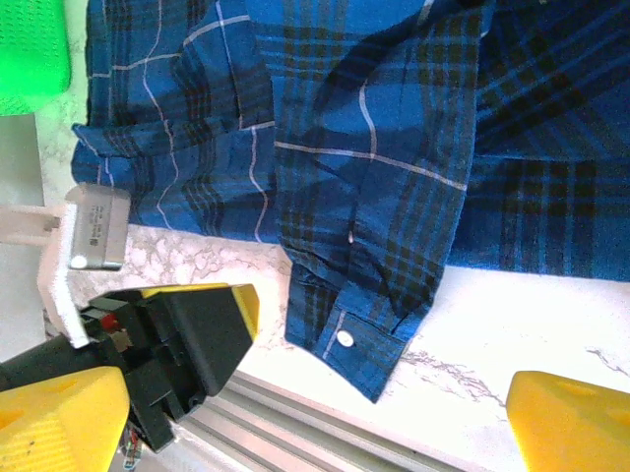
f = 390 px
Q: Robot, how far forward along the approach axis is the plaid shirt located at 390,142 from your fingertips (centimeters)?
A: About 14.9 centimeters.
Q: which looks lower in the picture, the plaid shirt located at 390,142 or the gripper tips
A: The gripper tips.
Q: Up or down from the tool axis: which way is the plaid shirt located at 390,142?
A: Up.
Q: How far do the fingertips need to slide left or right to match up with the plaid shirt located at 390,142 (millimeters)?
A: Right 40 millimeters.
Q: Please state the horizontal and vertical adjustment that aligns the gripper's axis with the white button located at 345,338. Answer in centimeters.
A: Right 1.8 centimeters, then down 10.0 centimeters.
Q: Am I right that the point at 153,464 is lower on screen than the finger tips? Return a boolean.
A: True.
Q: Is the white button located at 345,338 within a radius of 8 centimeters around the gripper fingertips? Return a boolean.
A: False
